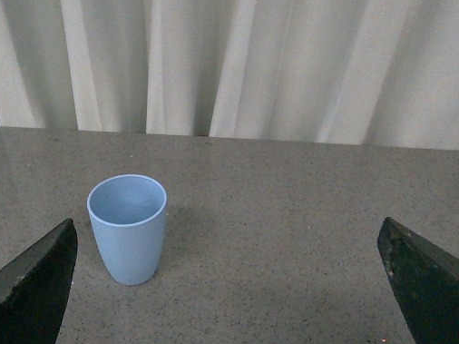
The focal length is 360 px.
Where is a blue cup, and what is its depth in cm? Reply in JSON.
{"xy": [128, 226], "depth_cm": 33.0}
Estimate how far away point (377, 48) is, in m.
0.568
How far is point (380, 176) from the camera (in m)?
0.587
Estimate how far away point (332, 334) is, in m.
0.354
